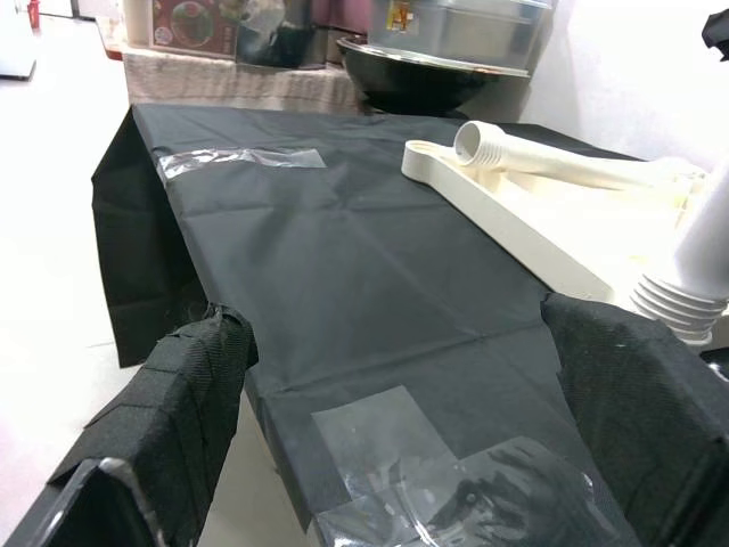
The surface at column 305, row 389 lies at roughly 0.226 meters from the camera.
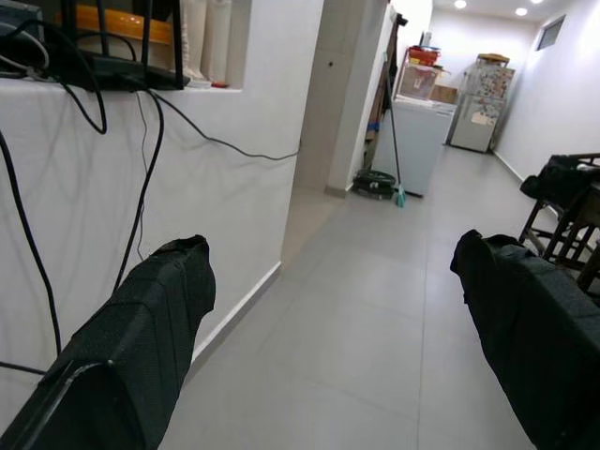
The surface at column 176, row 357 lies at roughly 0.081 meters from the camera.
